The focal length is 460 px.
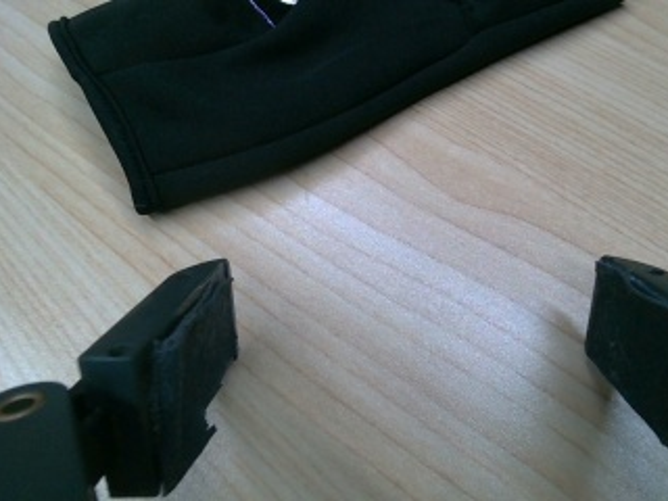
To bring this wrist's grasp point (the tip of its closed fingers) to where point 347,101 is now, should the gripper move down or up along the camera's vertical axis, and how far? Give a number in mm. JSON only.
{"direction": "up", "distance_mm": 49}

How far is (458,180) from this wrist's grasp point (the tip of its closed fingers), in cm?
3.3

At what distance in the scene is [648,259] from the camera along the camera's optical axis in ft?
0.36

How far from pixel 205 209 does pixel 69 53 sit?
0.06 metres

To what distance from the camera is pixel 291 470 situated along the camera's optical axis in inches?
3.66

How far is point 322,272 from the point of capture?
0.11m

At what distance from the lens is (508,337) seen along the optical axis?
102 millimetres

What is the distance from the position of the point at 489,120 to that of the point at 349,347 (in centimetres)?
8.2

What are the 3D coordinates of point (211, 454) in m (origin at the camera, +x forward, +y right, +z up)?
(0.095, -0.025, -0.042)

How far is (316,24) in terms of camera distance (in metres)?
0.14

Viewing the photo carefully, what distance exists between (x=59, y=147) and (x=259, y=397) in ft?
0.32

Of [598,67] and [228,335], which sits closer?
[228,335]

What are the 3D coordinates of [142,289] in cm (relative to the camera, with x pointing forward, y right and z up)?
(11.4, -4.6, -0.9)

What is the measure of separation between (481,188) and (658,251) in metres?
0.05

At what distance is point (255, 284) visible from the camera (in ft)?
0.37

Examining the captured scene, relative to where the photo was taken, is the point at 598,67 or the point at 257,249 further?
the point at 598,67

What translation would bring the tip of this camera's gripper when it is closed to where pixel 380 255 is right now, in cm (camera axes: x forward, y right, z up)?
(0.3, -0.6, 0.5)

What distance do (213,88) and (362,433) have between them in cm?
9.6

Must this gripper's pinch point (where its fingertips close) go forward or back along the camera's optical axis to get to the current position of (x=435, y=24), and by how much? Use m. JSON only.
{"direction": "forward", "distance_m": 0.026}

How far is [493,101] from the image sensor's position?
5.41 inches

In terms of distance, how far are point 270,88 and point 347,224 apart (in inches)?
1.74

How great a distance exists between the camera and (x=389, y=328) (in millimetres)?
105

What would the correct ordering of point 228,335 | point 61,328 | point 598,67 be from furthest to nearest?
1. point 598,67
2. point 61,328
3. point 228,335

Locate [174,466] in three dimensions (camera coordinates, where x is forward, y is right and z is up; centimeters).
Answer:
(6.2, -2.1, -2.9)

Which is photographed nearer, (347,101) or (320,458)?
(320,458)

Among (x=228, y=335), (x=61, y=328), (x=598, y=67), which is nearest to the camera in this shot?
(x=228, y=335)

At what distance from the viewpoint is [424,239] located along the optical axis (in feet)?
0.38
